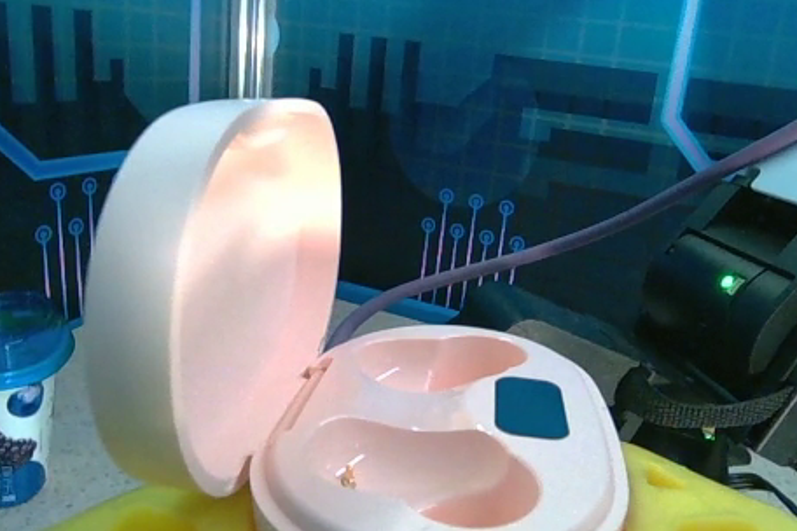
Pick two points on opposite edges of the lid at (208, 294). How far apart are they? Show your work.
True size ≈ 3.6 cm
Edge pixels: (174, 484), (244, 101)
Size in pixels = √((244 − 174)² + (484 − 101)²) = 389 px
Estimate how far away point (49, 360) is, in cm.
39.8
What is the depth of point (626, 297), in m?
0.74
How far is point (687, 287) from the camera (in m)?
0.25
